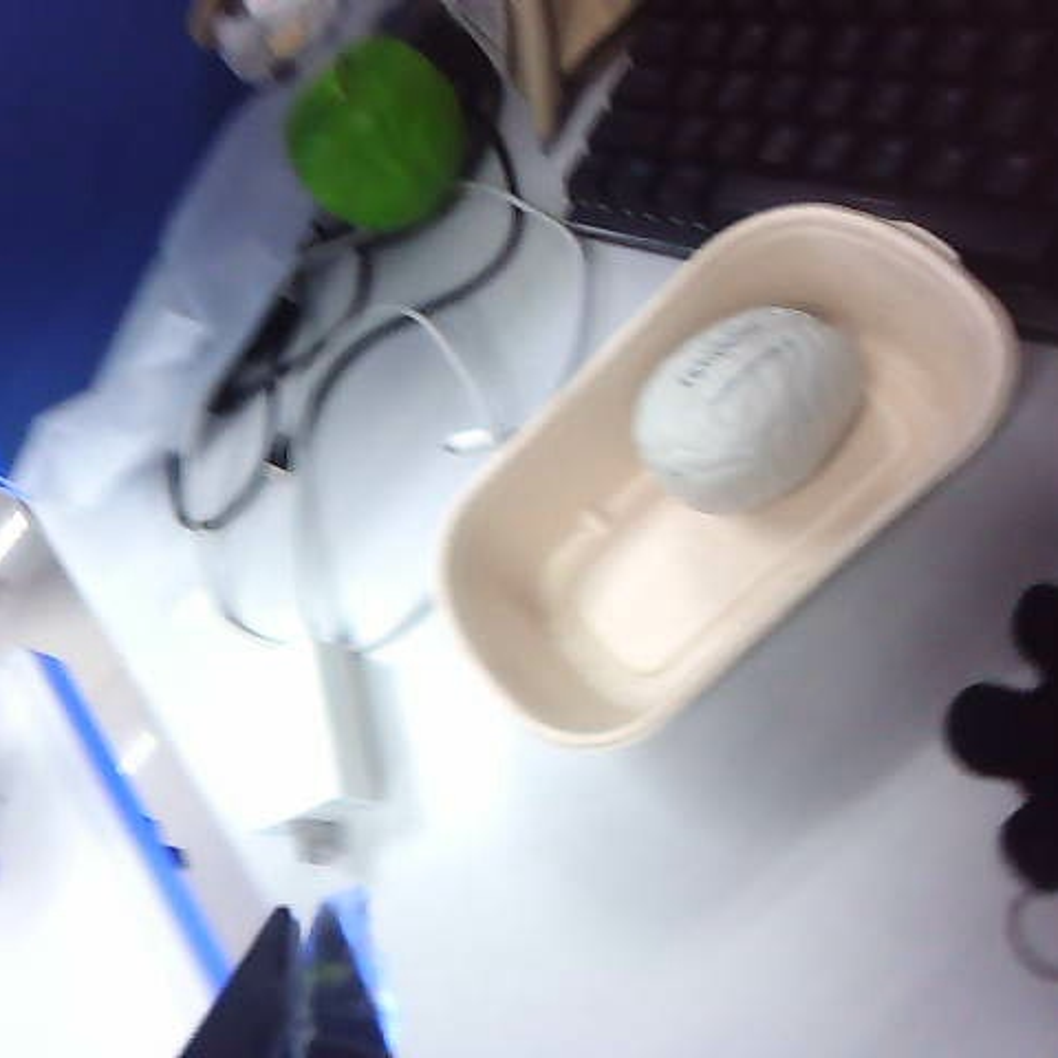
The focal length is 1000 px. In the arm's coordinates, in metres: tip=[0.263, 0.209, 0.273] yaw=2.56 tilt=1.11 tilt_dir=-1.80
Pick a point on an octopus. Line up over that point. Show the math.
Octopus: pixel (1028, 750)
Going straight down, the gripper lands at: (873, 993)
Error right in the image ≈ 0.054 m
Error up in the image ≈ 0.050 m
Image right, in the arm's axes = (cos(yaw), sin(yaw)) = (cos(2.56), sin(2.56)) = (-0.836, 0.549)
Image up, in the arm's axes = (-sin(yaw), cos(yaw)) = (-0.549, -0.836)
Move = error right * image right + error up * image up = 0.054 * (-0.836, 0.549) + 0.050 * (-0.549, -0.836) = (-0.073, -0.012) m
Goal = tip + move = (0.263, 0.209) + (-0.073, -0.012) = (0.190, 0.197) m
Length of the move = sqrt((-0.073)^2 + (-0.012)^2) = 0.074 m
Lined up already (within 0.02 m)? 0.074 >= 0.02, so no
